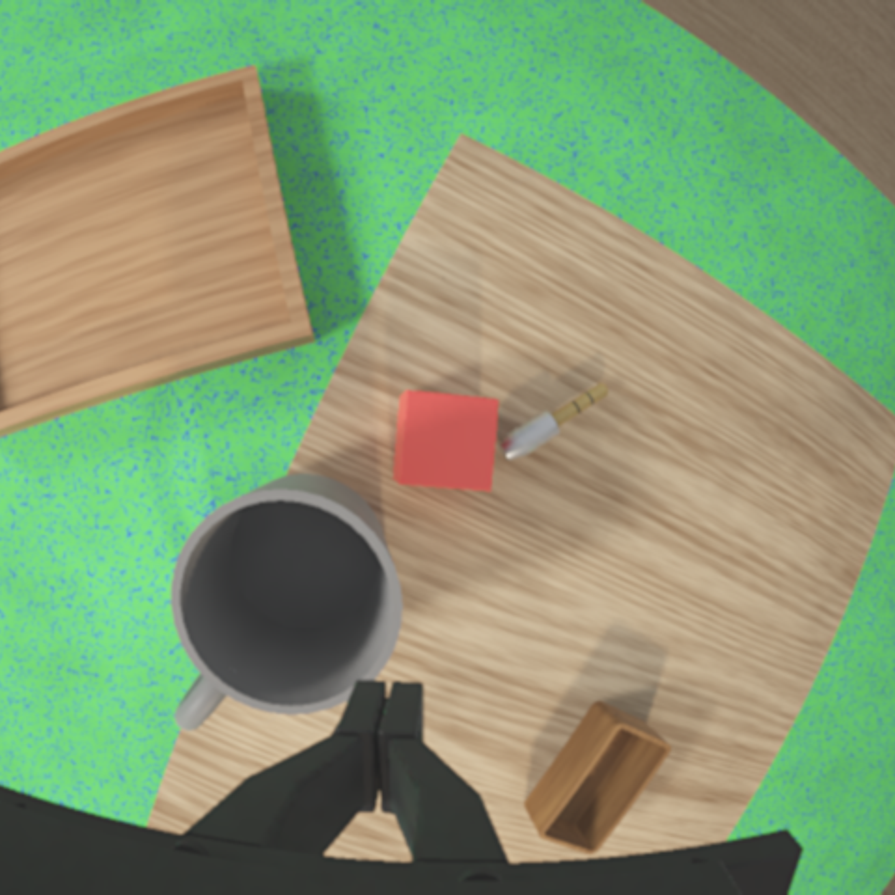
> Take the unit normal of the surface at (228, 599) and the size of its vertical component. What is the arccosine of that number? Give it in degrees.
about 90°
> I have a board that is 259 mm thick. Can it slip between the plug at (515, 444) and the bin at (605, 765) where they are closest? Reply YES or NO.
NO
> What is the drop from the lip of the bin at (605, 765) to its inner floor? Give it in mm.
about 25 mm
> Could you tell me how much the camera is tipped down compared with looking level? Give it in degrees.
about 81°
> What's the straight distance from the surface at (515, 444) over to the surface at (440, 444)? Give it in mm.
about 41 mm
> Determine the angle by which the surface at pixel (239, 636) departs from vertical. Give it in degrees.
about 0°
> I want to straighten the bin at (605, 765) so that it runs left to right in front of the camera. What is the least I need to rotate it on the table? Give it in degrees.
about 58°
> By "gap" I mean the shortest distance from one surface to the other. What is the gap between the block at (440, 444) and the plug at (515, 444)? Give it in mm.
about 8 mm
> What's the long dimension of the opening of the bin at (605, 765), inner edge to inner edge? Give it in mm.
about 63 mm
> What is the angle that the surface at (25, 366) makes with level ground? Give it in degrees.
about 0°
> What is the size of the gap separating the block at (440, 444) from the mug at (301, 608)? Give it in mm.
about 15 mm
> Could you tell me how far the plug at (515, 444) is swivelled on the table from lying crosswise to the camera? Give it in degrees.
about 31°
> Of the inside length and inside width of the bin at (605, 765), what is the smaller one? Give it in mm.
about 31 mm
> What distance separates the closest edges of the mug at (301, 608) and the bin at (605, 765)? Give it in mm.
about 118 mm
